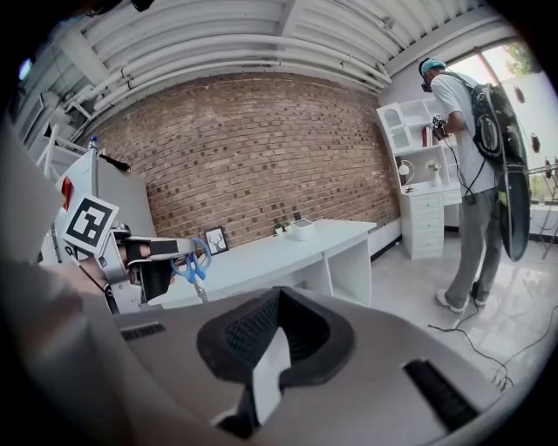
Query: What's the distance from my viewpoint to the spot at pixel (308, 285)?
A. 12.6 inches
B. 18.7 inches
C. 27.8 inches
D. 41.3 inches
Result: D
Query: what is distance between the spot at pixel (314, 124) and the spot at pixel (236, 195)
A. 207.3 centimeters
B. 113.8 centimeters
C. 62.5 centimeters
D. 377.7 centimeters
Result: B
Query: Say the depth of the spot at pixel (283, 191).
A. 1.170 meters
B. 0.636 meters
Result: A
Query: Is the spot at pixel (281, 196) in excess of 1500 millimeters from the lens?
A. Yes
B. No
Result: B
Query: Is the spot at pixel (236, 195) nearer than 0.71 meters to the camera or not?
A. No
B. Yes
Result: A
